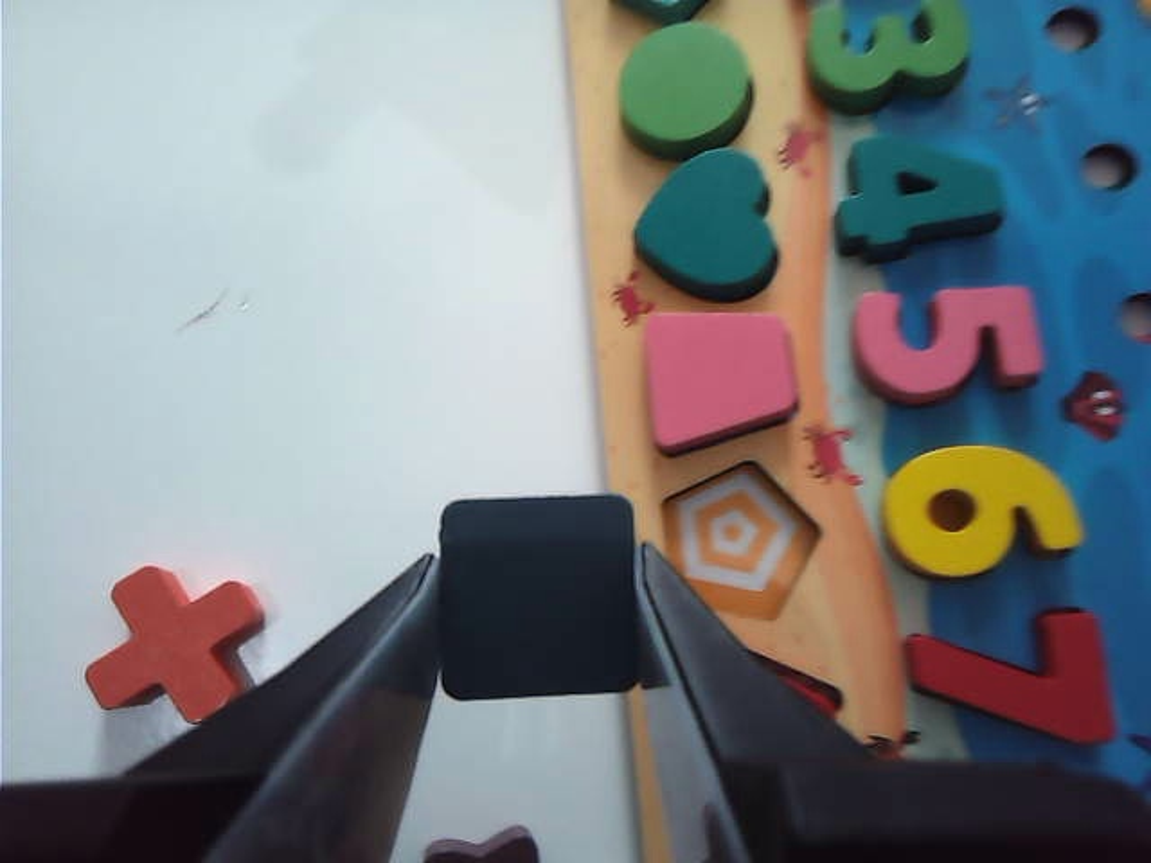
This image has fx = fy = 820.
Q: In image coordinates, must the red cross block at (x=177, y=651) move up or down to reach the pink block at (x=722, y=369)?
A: up
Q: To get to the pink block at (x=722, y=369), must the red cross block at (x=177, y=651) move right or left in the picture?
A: right
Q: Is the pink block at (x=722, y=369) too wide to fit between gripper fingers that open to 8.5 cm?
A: nope
